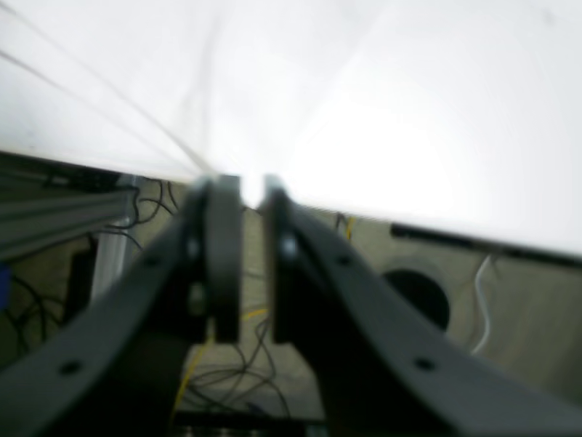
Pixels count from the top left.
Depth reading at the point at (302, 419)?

0.985 metres

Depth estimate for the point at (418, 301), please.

0.982 metres

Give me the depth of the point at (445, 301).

0.989 metres

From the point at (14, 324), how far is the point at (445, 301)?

1.019 metres

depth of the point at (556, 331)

1.055 metres

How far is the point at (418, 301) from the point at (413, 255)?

0.110 metres

